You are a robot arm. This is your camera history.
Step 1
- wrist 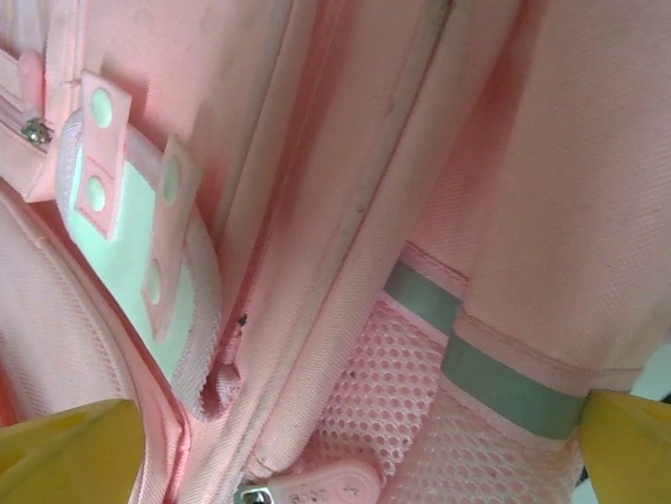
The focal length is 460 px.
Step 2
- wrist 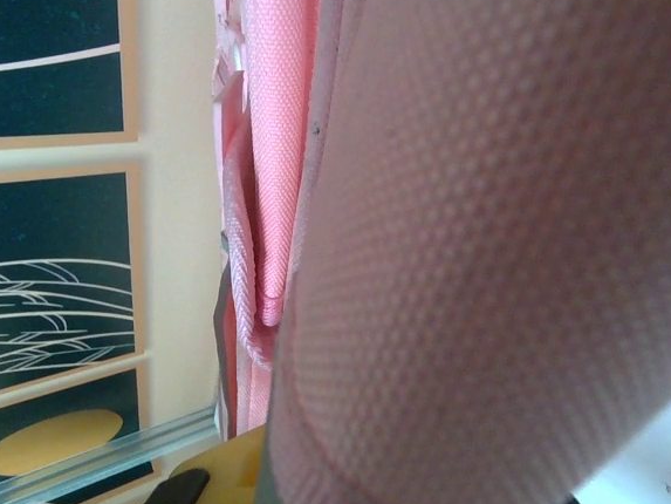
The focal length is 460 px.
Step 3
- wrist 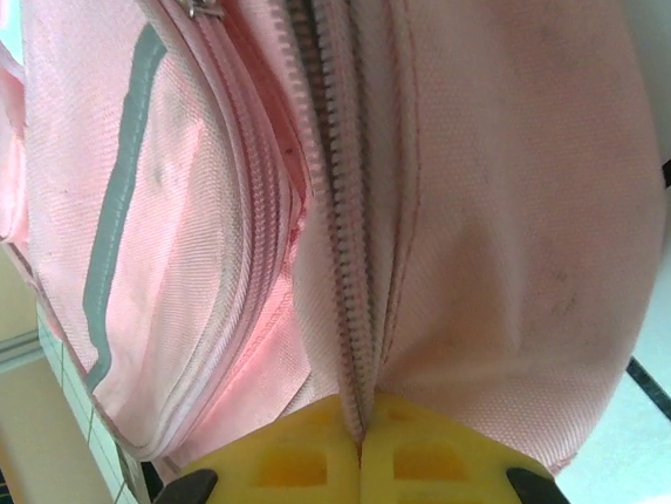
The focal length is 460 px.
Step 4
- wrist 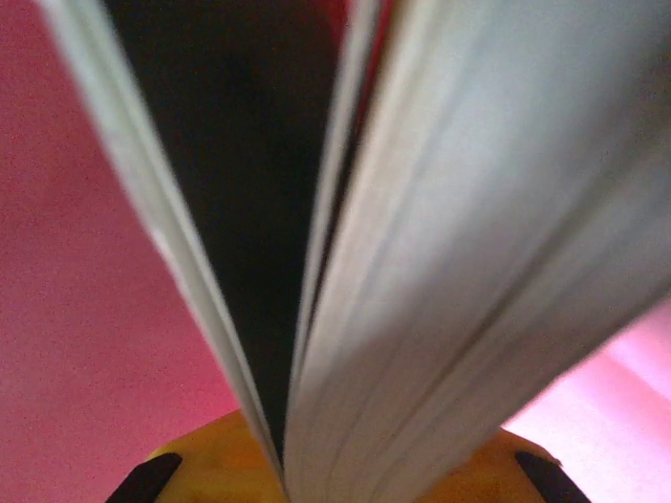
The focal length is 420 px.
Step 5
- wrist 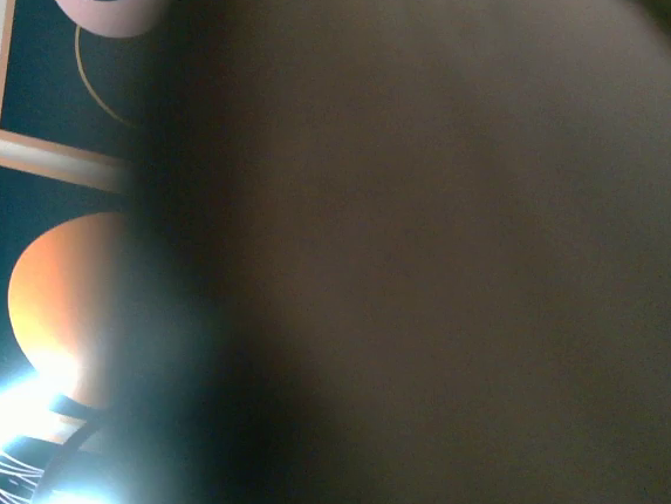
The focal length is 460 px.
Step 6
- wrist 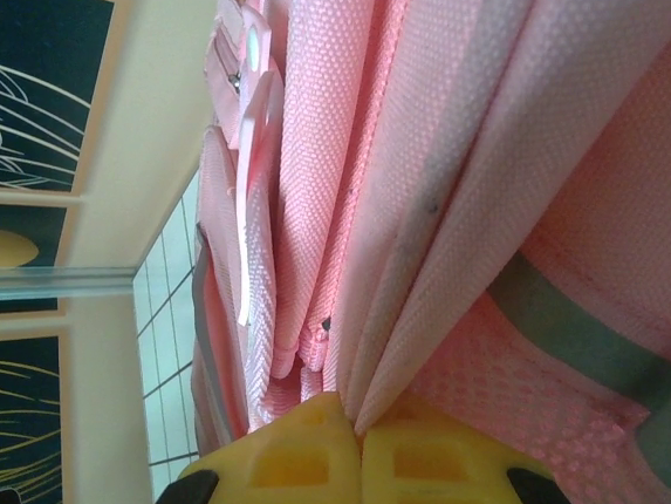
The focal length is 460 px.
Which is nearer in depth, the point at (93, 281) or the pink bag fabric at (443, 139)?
pink bag fabric at (443, 139)
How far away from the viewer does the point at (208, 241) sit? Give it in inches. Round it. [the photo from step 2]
21
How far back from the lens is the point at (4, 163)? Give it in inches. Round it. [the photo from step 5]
22
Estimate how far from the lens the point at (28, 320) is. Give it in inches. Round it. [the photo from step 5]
21
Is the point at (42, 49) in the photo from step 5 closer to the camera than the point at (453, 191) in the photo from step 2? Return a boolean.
False
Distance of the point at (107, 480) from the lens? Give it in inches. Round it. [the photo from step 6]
29
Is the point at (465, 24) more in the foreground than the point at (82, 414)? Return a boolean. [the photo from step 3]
True
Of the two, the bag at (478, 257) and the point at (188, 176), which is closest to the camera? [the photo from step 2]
bag at (478, 257)
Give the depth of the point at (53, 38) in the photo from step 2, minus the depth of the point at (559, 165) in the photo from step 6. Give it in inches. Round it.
10
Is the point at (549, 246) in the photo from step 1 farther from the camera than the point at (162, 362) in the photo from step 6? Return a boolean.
False
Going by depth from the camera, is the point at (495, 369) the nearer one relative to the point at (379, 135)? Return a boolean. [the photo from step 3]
False
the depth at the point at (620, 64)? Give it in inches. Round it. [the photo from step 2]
2
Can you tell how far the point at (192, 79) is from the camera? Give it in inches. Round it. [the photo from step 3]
4
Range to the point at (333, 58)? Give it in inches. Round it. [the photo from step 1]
4
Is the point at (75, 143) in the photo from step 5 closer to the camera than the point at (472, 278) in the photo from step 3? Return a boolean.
False
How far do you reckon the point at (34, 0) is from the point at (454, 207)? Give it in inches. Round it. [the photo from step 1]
8
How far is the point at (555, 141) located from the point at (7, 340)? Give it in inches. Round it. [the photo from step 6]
35
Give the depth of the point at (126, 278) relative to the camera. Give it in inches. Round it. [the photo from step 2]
20
